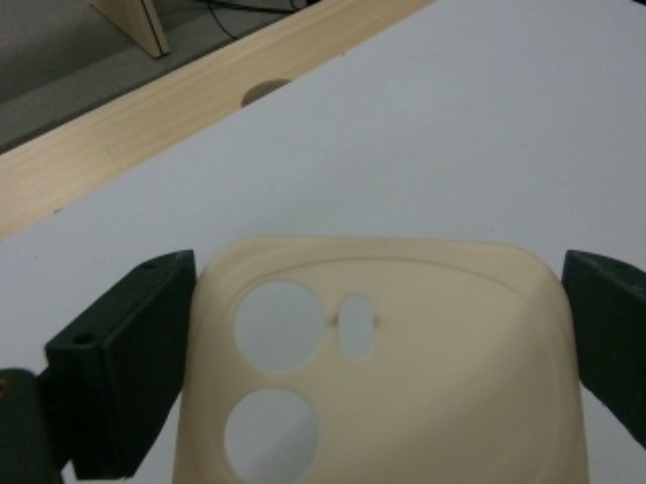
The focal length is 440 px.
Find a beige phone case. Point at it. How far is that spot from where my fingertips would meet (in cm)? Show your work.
Where the fingertips would meet: at (377, 271), depth: about 11.4 cm
Beige phone case: at (431, 398), depth: about 8.6 cm
Forward = object depth - fingertip depth = 8.6 - 11.4 = -2.8 cm
Right of the fingertips: about 0.8 cm
Down from the fingertips: about 2.3 cm
Distance = sqrt(forward^2 + right^2 + down^2) = sqrt((-2.8)^2 + 0.8^2 + 2.3^2) = 3.7 cm
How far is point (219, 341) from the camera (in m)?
0.089
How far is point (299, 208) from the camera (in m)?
0.237
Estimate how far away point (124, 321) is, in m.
0.068
